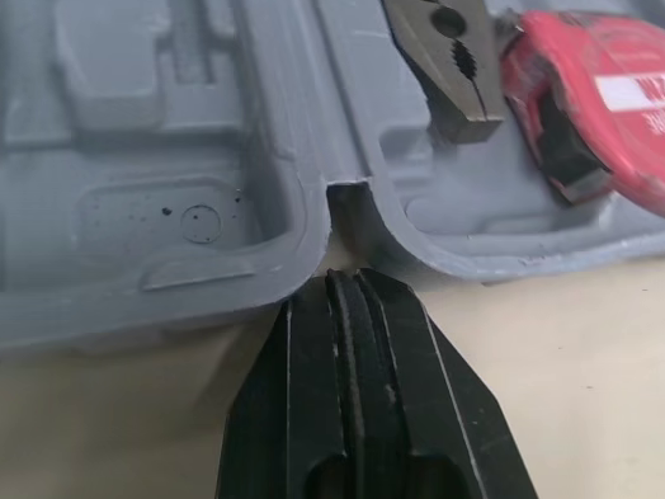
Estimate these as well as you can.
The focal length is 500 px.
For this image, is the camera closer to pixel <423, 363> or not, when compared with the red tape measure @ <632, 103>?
yes
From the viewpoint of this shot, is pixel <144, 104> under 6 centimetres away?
no
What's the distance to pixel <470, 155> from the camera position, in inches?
about 4.6 inches
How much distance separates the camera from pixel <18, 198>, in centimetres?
about 8.7 centimetres
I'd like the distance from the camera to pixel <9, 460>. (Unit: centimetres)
about 7.9 centimetres
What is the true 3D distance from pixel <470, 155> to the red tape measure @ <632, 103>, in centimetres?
about 3.6 centimetres
